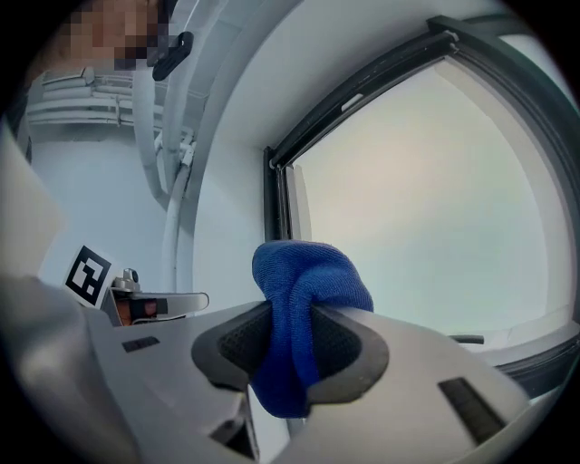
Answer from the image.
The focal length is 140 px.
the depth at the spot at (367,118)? 13.6 inches
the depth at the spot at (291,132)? 21.8 inches
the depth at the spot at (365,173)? 14.0 inches
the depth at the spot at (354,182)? 15.1 inches
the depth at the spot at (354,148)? 15.2 inches
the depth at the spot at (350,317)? 2.7 inches
